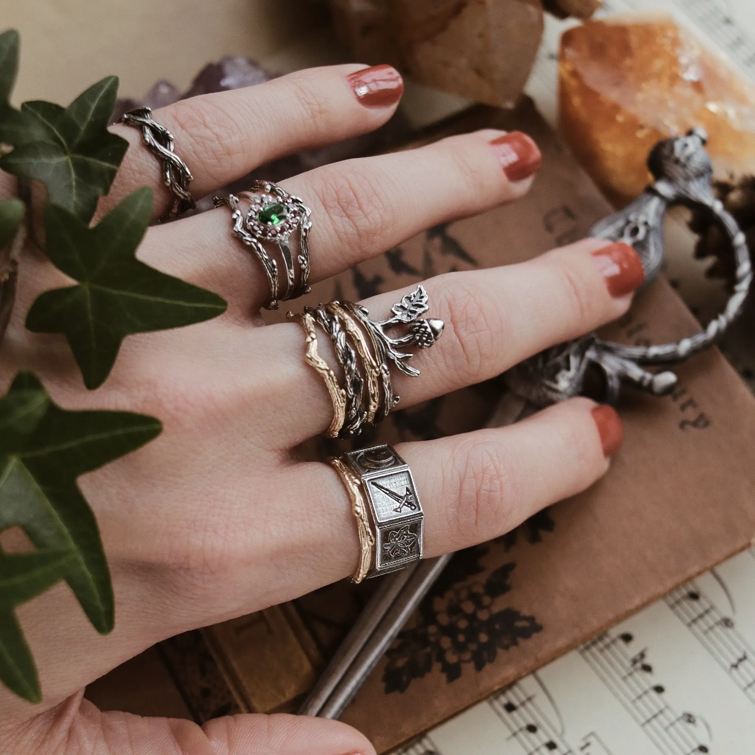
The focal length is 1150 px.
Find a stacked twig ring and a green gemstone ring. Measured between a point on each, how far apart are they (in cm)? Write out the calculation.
Stacked twig ring: pixel (365, 356), depth ≈ 18.5 cm
Green gemstone ring: pixel (275, 231), depth ≈ 19.0 cm
Offset in the image plane ≈ 2.6 cm
Depth offset = 19.0 - 18.5 = 0.5 cm
Distance = √(offset in the image plane² + depth offset²) = √(2.6² + 0.5²) = 2.6 cm
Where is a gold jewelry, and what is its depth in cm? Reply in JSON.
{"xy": [359, 515], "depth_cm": 18.5}
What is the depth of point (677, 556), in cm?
21.3
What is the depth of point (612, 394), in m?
0.21
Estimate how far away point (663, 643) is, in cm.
22.4
